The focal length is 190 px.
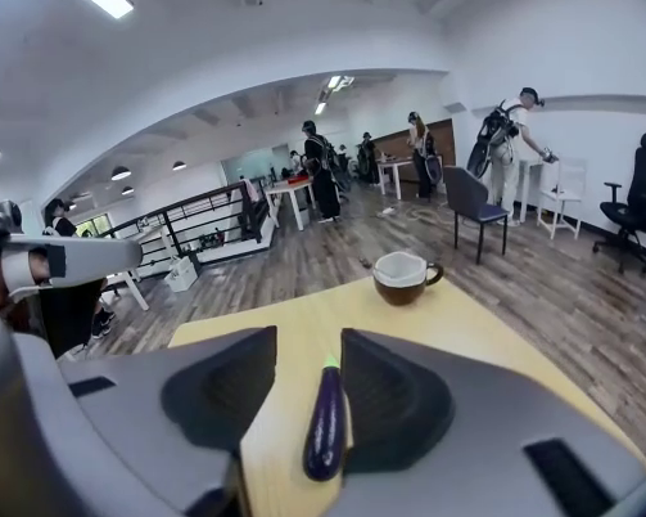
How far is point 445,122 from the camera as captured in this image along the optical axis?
3011mm

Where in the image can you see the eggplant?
(324, 421)

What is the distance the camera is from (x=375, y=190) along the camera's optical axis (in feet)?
16.144

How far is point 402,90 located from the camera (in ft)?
11.569

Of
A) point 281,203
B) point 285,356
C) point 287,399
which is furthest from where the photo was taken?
point 281,203

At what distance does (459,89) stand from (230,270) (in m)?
4.522

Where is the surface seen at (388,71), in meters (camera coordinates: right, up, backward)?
(1.035, 2.728, -2.035)

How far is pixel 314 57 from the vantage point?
1742 millimetres

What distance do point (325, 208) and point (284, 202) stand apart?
3.198m

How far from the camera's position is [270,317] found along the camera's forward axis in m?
0.398

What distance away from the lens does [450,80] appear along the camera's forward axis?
2.120 meters

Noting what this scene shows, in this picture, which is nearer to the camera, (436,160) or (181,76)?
(181,76)

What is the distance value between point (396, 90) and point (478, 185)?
4.538m

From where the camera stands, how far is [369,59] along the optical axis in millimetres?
1847

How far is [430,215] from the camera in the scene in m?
2.691

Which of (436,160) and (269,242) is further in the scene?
(436,160)

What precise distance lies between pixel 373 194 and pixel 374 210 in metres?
1.356

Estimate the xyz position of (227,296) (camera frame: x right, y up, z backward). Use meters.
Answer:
(-0.957, -0.403, -1.841)
